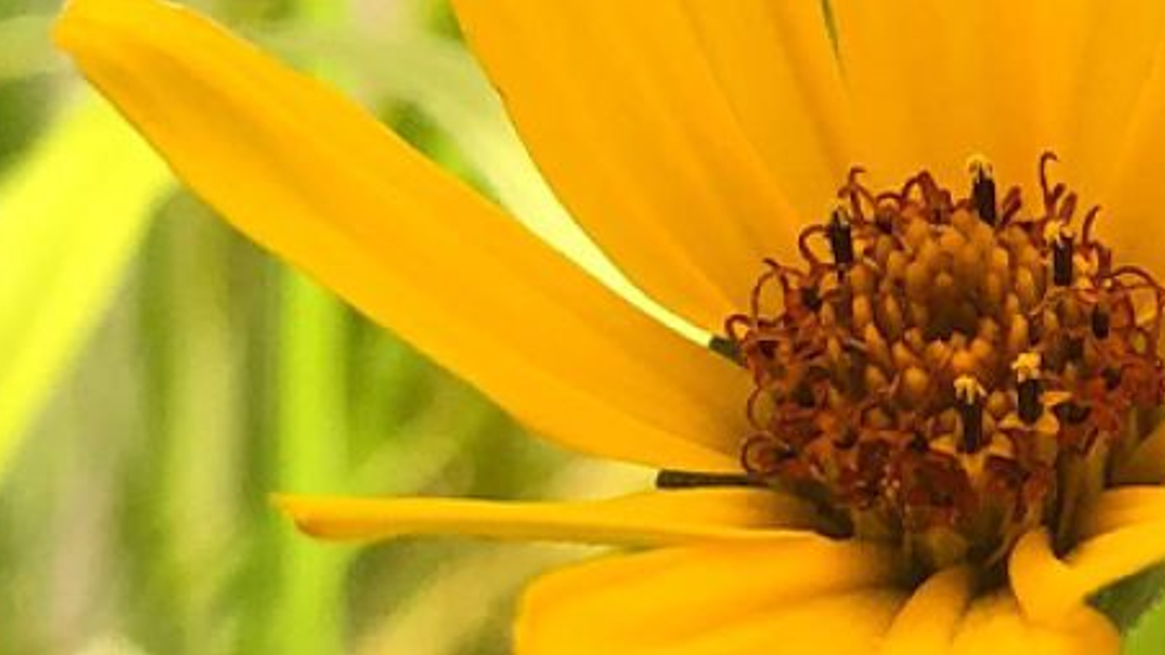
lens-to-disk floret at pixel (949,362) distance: 15 centimetres.
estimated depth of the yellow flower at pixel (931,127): 15 centimetres.
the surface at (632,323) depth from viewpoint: 15 centimetres.
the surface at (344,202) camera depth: 13 centimetres.
